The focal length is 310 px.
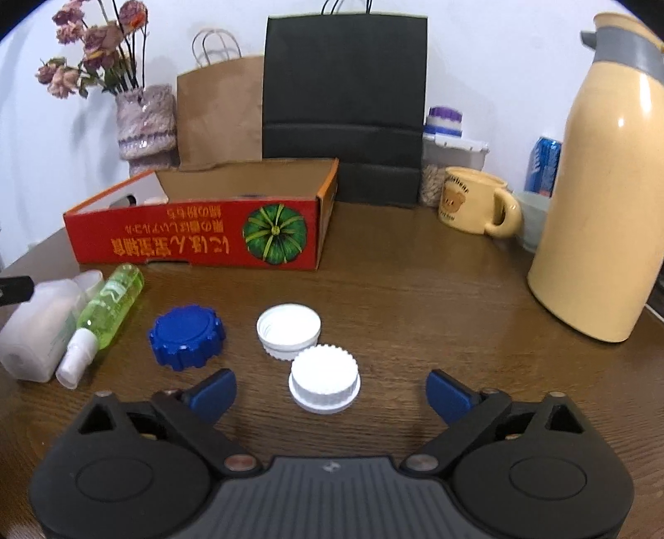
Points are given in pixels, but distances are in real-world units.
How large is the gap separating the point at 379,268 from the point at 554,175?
45.0 cm

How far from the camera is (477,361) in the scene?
7.68 inches

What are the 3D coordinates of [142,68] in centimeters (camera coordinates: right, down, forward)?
(-38.7, -46.8, 39.8)

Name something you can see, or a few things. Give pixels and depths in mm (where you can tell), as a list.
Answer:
- green spray bottle [106, 313]: 185 mm
- red cardboard box [195, 236]: 271 mm
- translucent white bottle [40, 328]
- cream thermos [602, 199]
- bear mug [477, 203]: 371 mm
- blue cap [187, 336]: 182 mm

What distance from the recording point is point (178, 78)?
450mm

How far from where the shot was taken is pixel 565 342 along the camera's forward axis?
209 mm

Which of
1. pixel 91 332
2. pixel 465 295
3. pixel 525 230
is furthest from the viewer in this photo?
pixel 525 230

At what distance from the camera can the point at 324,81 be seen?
0.384 meters

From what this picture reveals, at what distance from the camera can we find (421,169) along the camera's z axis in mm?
441

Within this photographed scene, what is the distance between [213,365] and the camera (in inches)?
7.34

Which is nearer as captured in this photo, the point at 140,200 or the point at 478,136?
the point at 140,200

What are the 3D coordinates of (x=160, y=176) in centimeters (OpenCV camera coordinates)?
(-30.6, -21.8, 45.3)

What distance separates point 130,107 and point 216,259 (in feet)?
1.451

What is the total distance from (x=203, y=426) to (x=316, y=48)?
19.87 inches

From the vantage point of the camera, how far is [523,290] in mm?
276

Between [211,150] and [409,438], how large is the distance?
0.570 meters

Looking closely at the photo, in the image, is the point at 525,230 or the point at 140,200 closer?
the point at 525,230

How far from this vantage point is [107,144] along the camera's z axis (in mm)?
572
